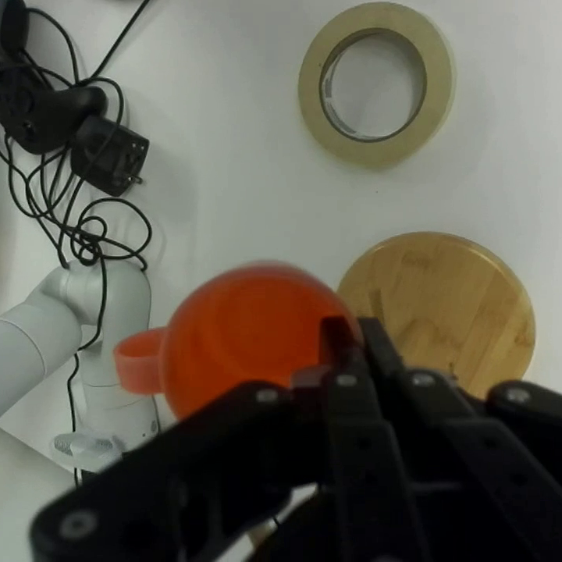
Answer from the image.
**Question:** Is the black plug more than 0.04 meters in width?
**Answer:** Yep

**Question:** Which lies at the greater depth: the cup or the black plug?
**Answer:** The black plug

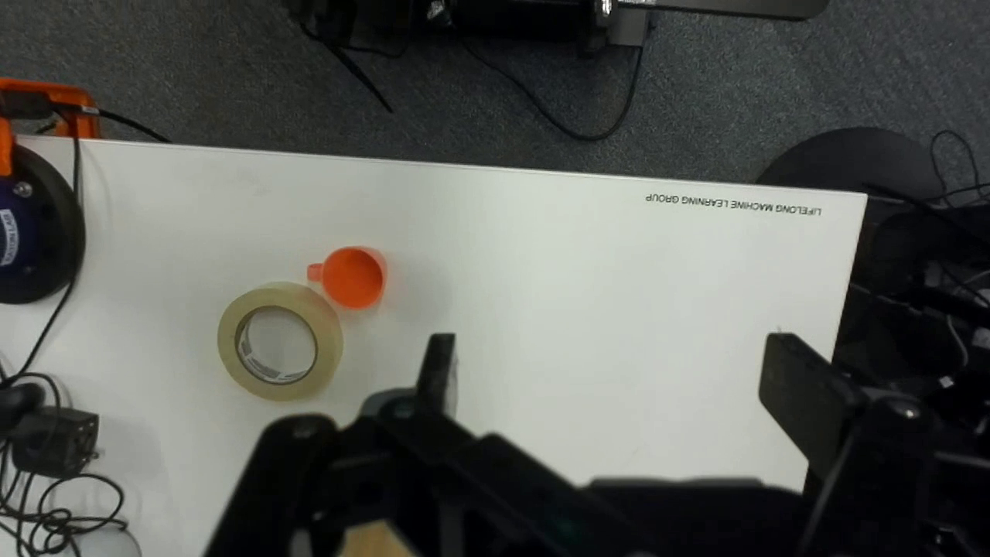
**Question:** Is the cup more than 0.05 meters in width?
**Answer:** Yep

